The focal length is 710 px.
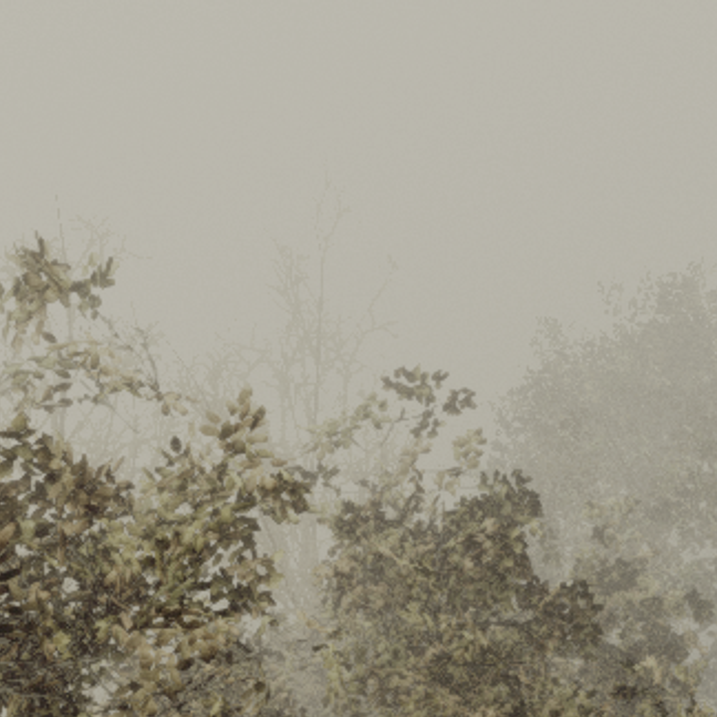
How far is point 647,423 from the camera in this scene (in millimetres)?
20597

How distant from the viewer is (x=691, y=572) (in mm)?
15505

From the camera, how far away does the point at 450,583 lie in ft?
22.7

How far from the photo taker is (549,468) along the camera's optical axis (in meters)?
18.9

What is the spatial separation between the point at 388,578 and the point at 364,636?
2.84m

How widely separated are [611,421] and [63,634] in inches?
691

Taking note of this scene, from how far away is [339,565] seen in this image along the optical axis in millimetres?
6926

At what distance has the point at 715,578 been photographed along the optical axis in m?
17.3

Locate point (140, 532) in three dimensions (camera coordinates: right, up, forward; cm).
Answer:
(-137, -118, 490)

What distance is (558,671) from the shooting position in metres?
10.9

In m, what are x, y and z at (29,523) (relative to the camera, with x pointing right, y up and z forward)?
(-1.78, -0.97, 4.31)

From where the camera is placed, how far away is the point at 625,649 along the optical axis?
978 centimetres

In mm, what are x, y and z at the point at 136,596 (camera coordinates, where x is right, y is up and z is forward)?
(-1316, -1501, 4566)

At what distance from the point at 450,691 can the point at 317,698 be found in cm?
909

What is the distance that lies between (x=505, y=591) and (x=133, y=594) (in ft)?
11.8

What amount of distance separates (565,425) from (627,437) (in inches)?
205

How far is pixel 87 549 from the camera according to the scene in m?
4.21

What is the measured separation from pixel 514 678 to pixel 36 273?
6.14 m
